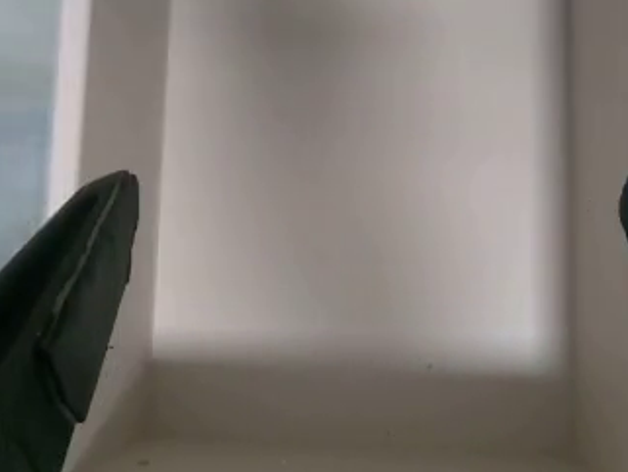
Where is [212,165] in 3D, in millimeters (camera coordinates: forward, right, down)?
(508, -80, -56)

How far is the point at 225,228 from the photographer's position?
0.51 metres

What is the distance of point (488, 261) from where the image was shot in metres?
0.48

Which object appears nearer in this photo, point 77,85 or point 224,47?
point 77,85

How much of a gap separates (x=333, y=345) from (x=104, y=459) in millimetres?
174

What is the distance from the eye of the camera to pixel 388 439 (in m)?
0.48

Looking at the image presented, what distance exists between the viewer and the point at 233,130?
50.8 cm

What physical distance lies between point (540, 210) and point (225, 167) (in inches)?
9.62

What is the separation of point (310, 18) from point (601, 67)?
222 mm

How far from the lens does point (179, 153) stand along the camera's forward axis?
51.1 cm

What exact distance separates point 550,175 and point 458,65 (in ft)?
0.36

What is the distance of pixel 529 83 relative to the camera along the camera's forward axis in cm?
48.5

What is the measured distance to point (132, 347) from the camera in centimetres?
47.5

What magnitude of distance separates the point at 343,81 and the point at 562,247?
0.21 meters

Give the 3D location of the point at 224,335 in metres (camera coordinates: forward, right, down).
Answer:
(0.499, -0.068, 0.076)

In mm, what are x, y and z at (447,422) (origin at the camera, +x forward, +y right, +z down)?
(473, 98, 136)

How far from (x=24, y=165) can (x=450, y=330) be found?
0.69 m

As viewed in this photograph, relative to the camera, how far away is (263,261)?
500mm

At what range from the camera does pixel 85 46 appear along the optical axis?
0.39 metres
